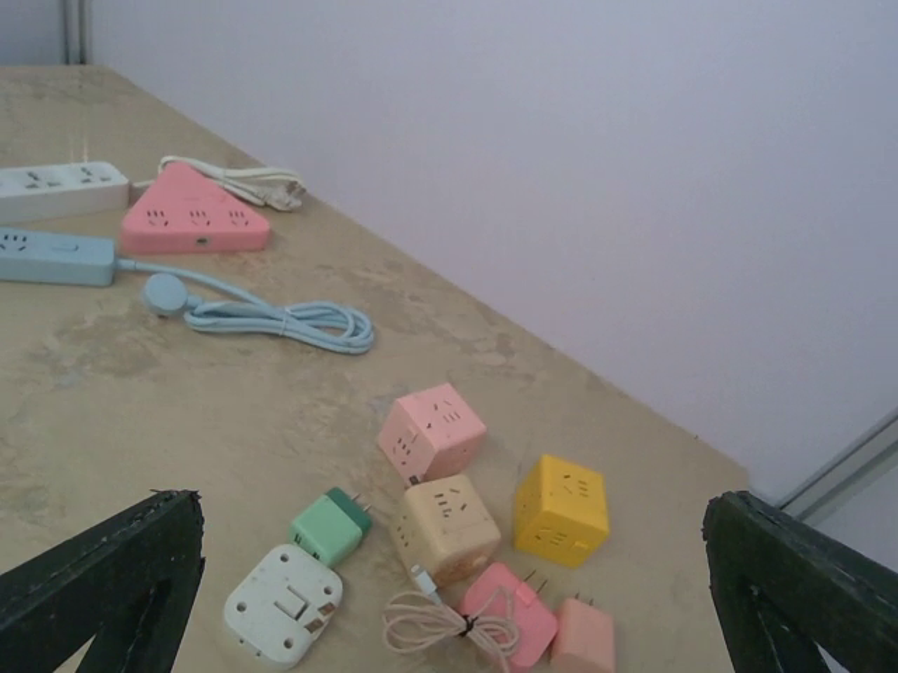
- lateral correction for the plug @ (329, 529): Left
- measured depth of the plug @ (329, 529): 37.7 cm
- Cam view up-or-down from the tool axis for the plug @ (329, 529): Down
